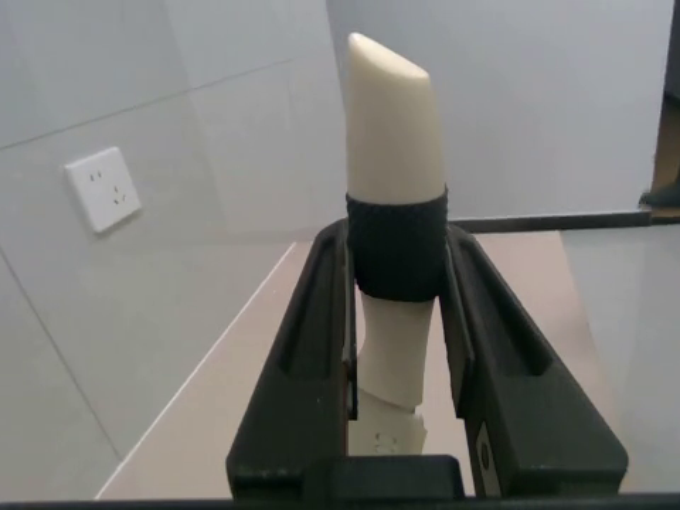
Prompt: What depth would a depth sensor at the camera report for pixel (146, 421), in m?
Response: 0.63

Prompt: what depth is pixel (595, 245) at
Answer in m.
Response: 2.06

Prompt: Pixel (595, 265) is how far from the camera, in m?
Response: 1.91

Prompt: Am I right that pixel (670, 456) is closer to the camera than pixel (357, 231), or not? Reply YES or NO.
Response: NO

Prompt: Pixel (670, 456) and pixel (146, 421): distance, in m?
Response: 1.24

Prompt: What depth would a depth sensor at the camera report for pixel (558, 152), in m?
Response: 2.04

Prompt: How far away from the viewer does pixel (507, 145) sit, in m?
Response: 2.05

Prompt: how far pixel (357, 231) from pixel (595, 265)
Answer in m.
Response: 2.11

